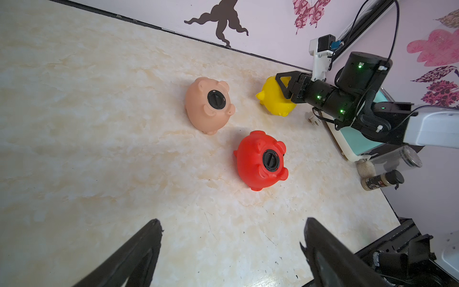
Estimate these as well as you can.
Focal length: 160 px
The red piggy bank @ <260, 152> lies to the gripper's right.
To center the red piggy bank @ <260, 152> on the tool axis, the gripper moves 6 centimetres to the right and 8 centimetres down.
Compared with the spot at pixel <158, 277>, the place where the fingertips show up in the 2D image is higher.
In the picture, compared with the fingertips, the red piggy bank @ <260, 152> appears higher.
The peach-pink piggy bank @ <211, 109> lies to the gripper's left.
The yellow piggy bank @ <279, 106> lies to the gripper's right.
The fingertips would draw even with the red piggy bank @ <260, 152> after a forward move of 21 centimetres.
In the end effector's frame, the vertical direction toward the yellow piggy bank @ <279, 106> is down.
